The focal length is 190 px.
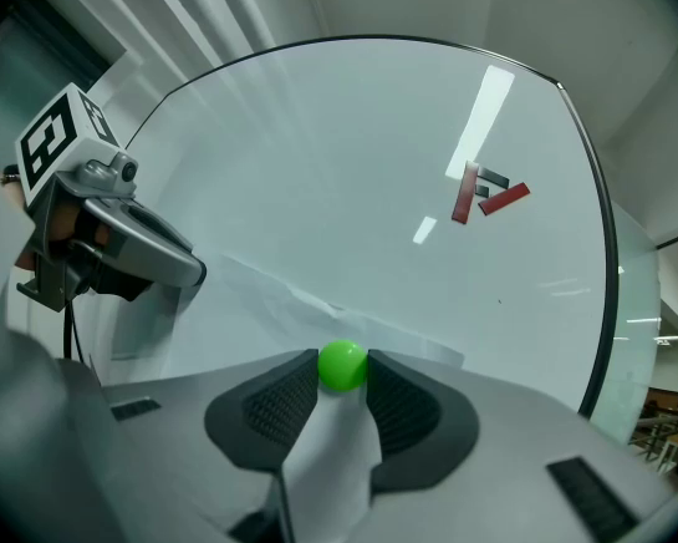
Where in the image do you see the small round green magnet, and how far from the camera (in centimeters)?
(341, 364), 11.2 centimeters

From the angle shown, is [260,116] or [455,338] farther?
[260,116]

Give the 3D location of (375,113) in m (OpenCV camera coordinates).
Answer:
(0.034, -0.147, 0.140)

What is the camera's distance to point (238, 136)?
0.574 ft

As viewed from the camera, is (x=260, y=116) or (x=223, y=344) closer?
(x=223, y=344)

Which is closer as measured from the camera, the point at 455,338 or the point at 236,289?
the point at 455,338

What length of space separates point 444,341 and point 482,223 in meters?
0.080

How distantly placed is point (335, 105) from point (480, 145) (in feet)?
0.484

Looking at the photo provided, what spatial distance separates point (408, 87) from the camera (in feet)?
0.462

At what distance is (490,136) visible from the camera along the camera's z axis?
11.3 cm

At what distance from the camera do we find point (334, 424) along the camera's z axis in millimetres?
98

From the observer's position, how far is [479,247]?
103 mm

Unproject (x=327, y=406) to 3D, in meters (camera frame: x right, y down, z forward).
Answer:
(-0.007, 0.081, 0.101)

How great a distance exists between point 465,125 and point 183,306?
0.299 metres

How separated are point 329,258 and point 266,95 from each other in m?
0.260

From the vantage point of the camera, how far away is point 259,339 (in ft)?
0.391

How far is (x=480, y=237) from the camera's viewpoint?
103 millimetres

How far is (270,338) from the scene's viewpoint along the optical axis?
0.387 ft
